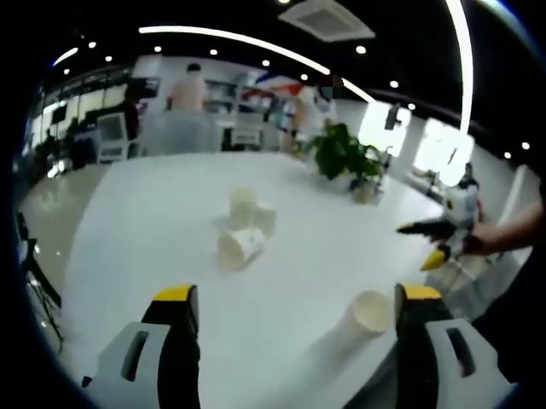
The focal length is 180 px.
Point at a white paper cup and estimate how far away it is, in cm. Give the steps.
Position in the image: (240, 246)
Edges: (238, 230), (244, 265)
Size in pixels = sqrt((244 - 238)**2 + (265 - 230)**2) = 36 px
Actual size ~ 6.8 cm
Distance from the camera = focal length * actual size / size in pixels = 180 * 6.8 / 36 = 34.0 cm
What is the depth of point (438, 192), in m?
2.365
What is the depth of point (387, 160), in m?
2.183
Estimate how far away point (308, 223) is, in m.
0.557
